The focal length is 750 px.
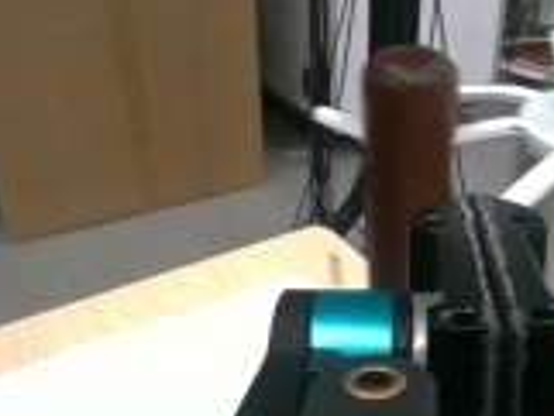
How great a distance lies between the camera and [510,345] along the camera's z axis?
3.01 inches

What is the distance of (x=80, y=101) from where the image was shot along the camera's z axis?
6.781 feet

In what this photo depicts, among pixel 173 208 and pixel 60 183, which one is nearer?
pixel 60 183

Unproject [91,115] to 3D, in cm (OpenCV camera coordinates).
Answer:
(-48.3, -24.5, 209.6)

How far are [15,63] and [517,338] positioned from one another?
2.03 metres

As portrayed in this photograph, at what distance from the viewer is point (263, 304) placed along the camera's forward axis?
30.56 inches

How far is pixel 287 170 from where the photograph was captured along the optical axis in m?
2.48

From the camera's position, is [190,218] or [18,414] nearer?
[18,414]

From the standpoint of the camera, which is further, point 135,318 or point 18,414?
point 135,318

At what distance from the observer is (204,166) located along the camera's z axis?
2313 millimetres

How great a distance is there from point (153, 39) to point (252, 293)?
4.666 feet

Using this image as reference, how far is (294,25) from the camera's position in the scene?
8.182 feet

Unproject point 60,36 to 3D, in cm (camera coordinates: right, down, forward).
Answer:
(-52.7, -42.5, 197.4)

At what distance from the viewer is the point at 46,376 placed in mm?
703

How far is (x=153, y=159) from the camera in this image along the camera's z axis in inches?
87.67

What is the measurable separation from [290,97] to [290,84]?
5.1 cm

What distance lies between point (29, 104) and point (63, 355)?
1418 mm

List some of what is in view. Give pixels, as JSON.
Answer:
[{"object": "brown handle", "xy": [407, 146]}]
